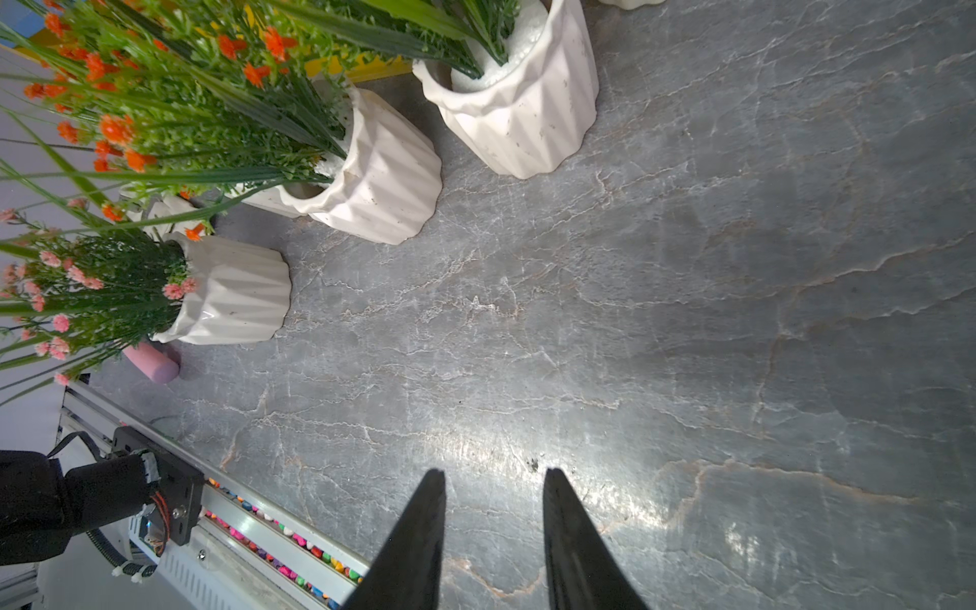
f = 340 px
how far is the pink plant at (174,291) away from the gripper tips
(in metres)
I'd put it at 0.258m.
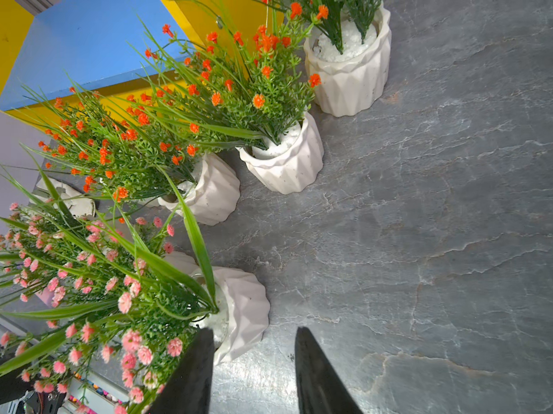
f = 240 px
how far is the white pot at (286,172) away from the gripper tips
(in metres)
I'd put it at 0.187m.
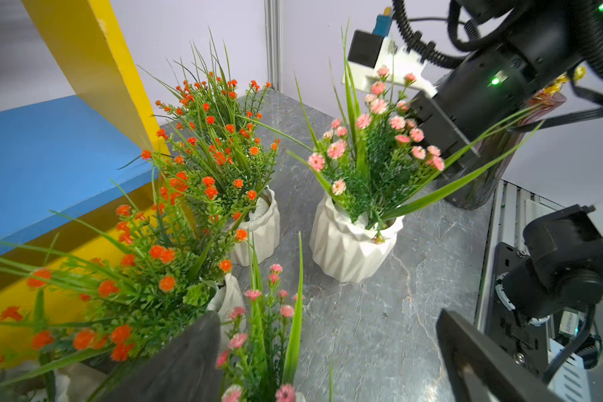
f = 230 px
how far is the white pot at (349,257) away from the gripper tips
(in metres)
I'd put it at 0.134m.
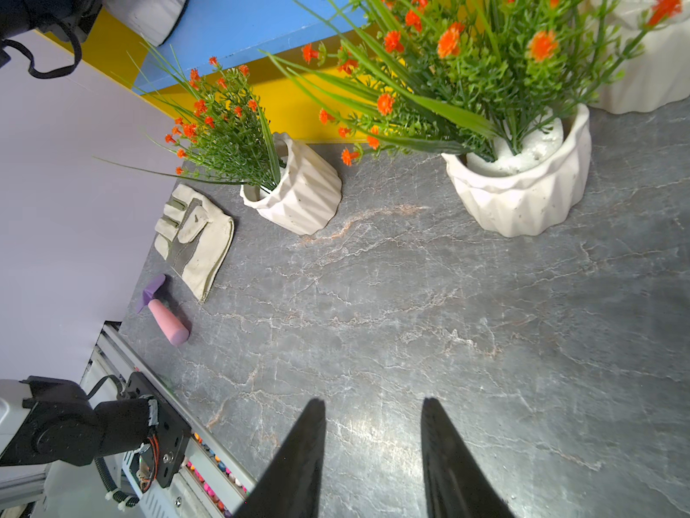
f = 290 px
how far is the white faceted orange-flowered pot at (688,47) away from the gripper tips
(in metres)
I'd put it at 0.254m.
